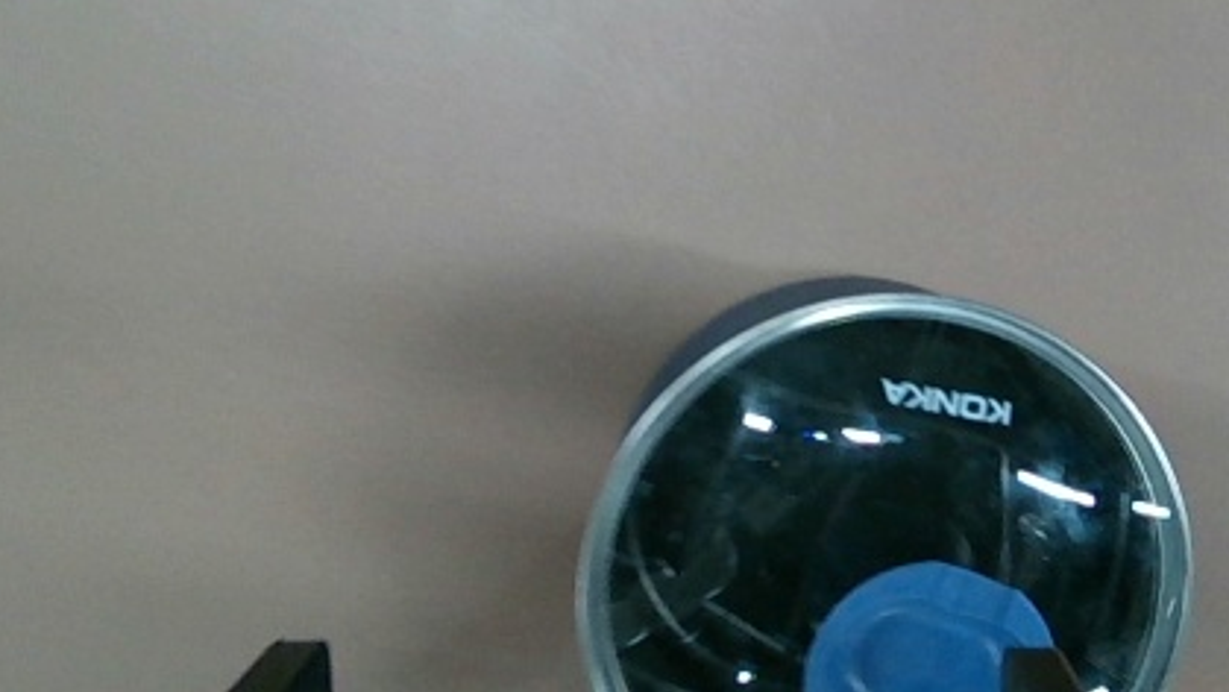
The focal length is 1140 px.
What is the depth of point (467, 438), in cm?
38.7
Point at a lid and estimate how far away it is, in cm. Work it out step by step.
Pixel: (881, 488)
Edge pixels: (605, 490), (1165, 677)
Size in pixels = sqrt((1165 - 605)^2 + (677 - 490)^2) = 590 px
Real size ≈ 17.3 cm
Distance from the camera = focal length * real size / size in pixels = 1140 * 17.3 / 590 = 33.4 cm
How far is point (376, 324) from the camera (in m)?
0.379
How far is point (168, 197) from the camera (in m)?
0.369
